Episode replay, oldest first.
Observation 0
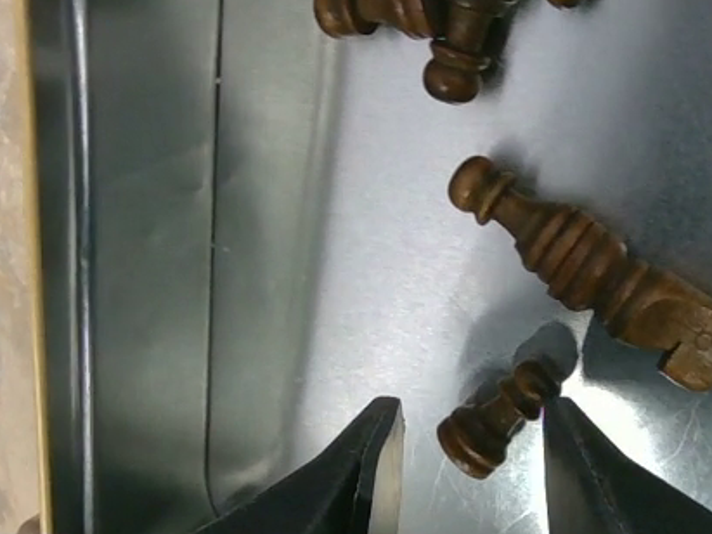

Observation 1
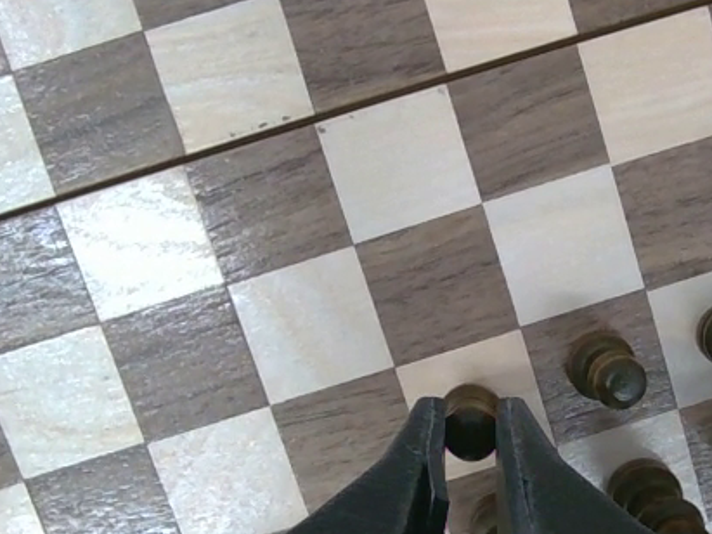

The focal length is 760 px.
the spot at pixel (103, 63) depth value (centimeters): 18.1
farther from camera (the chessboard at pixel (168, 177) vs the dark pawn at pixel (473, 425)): chessboard
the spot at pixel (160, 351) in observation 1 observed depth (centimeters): 18.2
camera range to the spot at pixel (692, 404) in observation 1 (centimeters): 16.7
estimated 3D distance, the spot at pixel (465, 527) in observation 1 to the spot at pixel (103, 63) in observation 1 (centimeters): 13.4
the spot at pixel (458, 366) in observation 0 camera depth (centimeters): 16.8
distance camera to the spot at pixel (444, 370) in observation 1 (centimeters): 17.4
